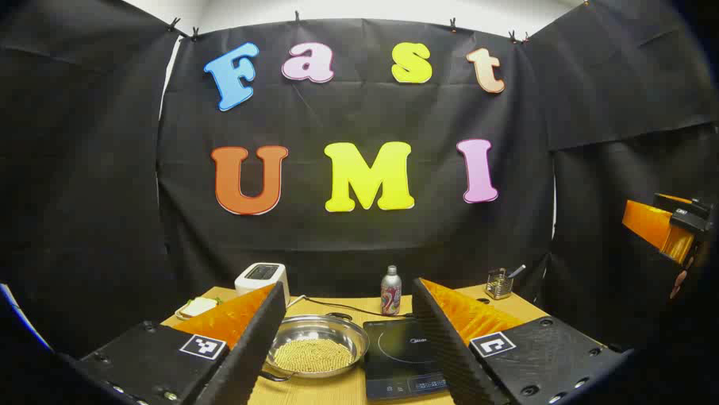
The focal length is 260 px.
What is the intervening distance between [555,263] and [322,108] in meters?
1.235

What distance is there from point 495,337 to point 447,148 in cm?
100.7

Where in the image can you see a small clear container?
(498, 283)

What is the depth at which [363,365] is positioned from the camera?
449 mm

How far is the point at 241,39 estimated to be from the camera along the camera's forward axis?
2.938ft

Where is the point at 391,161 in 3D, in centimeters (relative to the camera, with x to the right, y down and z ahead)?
(12.5, -17.8, 96.6)

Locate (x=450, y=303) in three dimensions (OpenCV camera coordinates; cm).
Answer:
(4.7, 6.1, 11.8)

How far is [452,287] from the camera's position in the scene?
0.964 metres

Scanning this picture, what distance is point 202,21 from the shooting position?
0.949m

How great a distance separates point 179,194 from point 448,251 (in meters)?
1.130

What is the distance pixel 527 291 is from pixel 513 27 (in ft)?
5.698

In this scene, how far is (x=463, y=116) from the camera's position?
97.3 cm

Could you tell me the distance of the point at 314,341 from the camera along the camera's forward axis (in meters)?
0.560

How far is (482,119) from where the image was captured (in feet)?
3.167

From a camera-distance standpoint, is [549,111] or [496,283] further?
[549,111]

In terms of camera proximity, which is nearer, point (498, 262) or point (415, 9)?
point (498, 262)

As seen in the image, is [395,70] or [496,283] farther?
[395,70]

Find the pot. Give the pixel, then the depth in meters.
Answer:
(317, 346), 0.538 meters

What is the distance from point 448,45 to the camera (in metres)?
0.988
